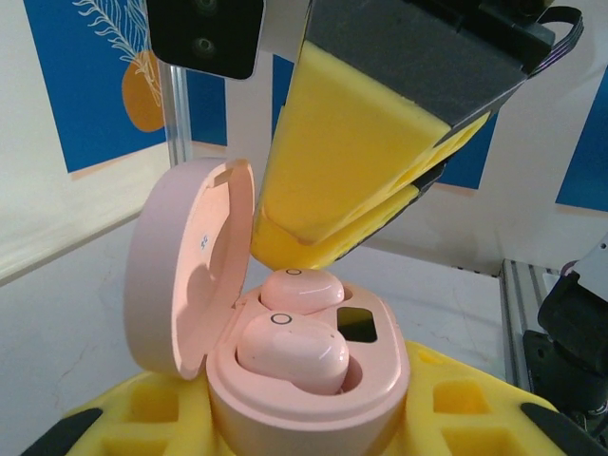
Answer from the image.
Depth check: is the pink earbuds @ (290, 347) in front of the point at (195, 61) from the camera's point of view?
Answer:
yep
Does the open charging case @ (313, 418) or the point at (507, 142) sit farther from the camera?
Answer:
point at (507, 142)
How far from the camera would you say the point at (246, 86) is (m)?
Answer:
0.768
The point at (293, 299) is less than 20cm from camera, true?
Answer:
yep
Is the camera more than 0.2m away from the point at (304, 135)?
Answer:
nope
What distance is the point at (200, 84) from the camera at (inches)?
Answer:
31.7
